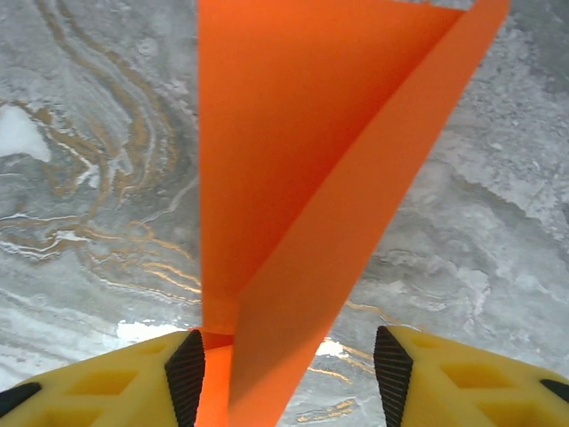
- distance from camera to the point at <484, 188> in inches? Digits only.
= 4.7
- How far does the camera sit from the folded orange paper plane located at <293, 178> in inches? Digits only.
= 4.6
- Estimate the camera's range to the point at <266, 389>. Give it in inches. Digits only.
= 4.9
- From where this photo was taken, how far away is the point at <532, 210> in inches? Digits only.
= 4.7
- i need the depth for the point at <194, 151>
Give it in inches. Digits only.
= 4.6
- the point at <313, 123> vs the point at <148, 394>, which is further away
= point at <313, 123>
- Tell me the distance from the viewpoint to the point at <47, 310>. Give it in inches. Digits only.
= 5.0
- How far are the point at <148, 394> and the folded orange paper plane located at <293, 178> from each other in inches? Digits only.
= 3.0
